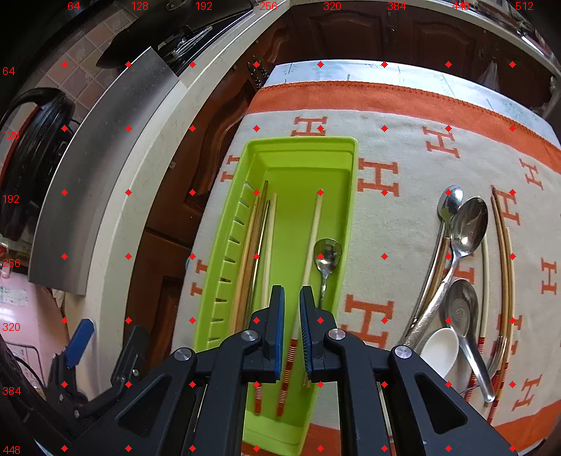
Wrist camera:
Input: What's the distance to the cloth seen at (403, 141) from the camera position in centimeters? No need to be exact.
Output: 22 cm
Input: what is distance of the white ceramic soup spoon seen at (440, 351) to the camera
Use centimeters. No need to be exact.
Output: 14 cm
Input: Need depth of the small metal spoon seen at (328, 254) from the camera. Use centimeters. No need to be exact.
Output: 19 cm
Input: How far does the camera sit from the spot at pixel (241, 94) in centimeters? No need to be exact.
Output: 36 cm
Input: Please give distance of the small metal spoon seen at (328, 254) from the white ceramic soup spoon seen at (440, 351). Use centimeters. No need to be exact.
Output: 15 cm
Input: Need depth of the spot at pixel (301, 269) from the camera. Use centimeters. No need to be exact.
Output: 21 cm
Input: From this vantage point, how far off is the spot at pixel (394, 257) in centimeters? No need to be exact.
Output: 19 cm
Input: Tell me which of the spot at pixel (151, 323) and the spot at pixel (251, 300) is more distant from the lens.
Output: the spot at pixel (151, 323)
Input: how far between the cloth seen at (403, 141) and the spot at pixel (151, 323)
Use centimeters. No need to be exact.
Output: 42 cm
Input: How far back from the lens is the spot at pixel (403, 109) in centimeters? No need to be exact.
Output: 23 cm
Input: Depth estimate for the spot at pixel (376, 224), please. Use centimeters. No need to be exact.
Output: 20 cm
